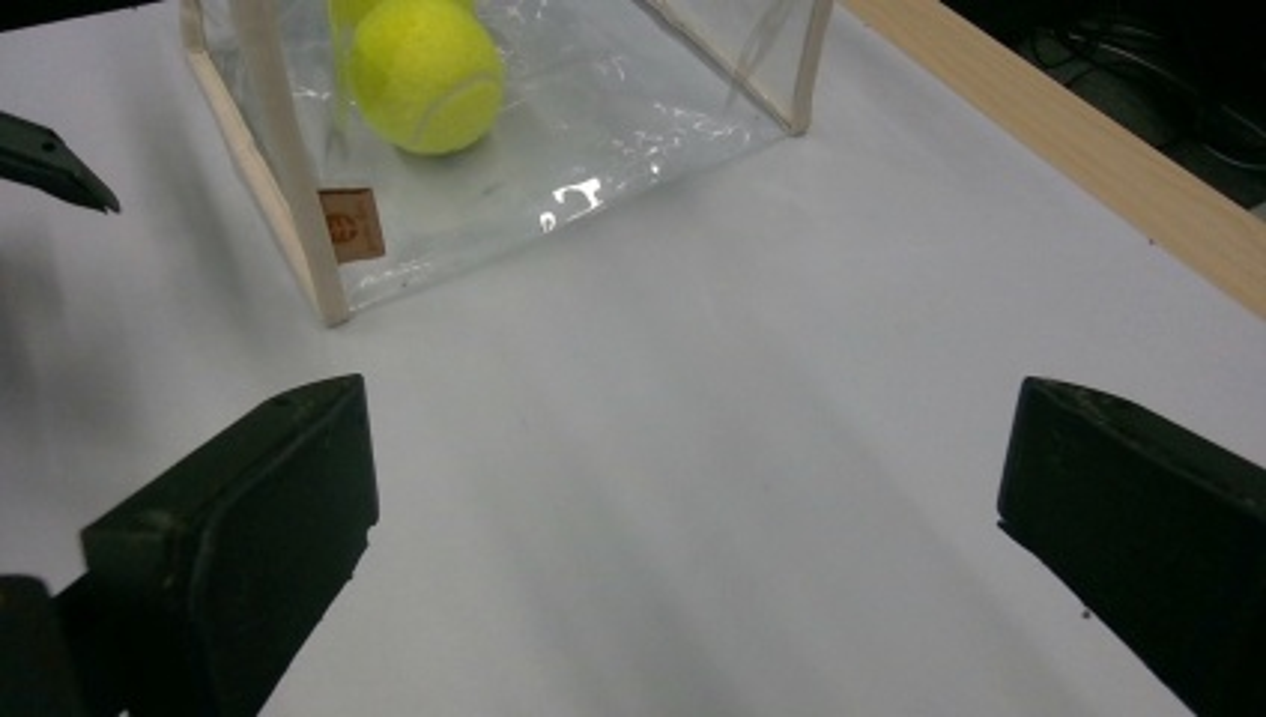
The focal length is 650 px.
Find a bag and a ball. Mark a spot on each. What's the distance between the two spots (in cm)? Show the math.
Bag: at (595, 135), depth ≈ 32.5 cm
Ball: at (425, 76), depth ≈ 26.4 cm
Offset across the image ≈ 6.6 cm
Depth offset = 32.5 - 26.4 = 6.1 cm
Total distance = sqrt(offset across the image^2 + depth offset^2) = sqrt(6.6^2 + 6.1^2) = 9.0 cm
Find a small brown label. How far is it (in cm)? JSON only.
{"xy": [350, 225], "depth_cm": 23.2}
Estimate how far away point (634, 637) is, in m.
0.204
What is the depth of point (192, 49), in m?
0.337
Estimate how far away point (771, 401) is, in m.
0.251
